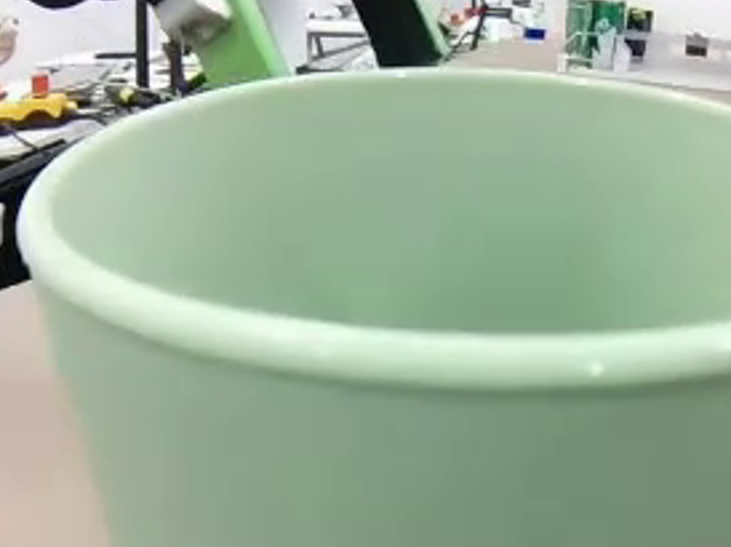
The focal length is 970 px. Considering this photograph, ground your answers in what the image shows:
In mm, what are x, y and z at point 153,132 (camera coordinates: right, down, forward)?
(-24, -17, 108)

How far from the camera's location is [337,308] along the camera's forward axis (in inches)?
5.16

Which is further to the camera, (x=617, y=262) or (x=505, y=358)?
(x=617, y=262)

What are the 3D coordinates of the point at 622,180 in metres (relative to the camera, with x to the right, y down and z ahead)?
(0.033, -0.013, 0.121)

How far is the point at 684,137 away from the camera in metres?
0.11

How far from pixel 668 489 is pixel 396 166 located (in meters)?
0.08

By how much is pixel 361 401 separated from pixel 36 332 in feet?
1.77

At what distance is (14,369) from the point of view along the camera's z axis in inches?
20.19

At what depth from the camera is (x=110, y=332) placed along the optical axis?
6.4cm

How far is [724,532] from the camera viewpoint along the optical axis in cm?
6.2

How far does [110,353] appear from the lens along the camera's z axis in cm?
6.5

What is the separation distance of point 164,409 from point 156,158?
2.03 inches

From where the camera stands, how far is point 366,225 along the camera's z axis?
130 millimetres

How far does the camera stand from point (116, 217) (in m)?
0.10

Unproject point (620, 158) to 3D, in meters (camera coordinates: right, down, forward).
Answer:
(0.032, -0.015, 0.121)

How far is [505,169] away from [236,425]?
0.250 ft

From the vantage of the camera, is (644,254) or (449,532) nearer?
(449,532)

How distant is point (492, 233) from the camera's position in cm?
13.1

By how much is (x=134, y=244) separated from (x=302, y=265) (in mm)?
28

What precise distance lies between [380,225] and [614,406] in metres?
0.08
